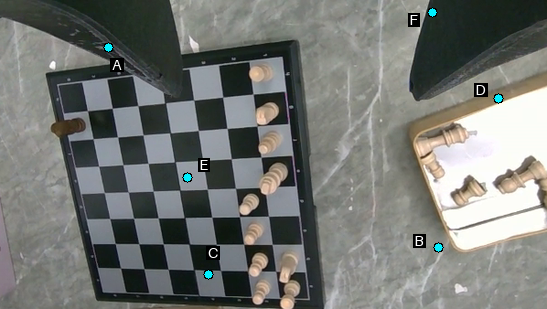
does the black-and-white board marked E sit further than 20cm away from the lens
Yes.

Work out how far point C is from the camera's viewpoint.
45.0cm.

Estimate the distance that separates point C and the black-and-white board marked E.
11.4cm.

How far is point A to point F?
10.0cm.

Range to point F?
12.6cm.

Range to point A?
9.5cm.

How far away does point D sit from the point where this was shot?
33.1cm.

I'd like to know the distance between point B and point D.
15.7cm.

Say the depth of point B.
39.4cm.

